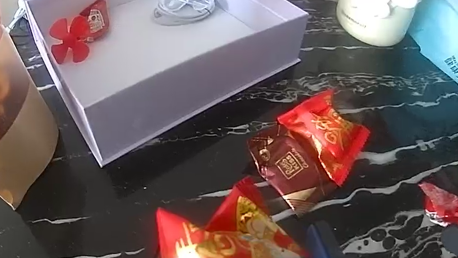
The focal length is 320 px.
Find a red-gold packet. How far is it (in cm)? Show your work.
Pixel: (337, 139)
Edges: (302, 102), (355, 159)
Size in the image = √((355 − 302)² + (159 − 102)²) = 78 px
Actual size ≈ 6.2 cm
Distance = focal length × actual size ÷ size in the image = 320 × 6.2 ÷ 78 = 25.4 cm
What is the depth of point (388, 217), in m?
0.225
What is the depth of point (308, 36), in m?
0.369
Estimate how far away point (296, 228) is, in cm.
21.5
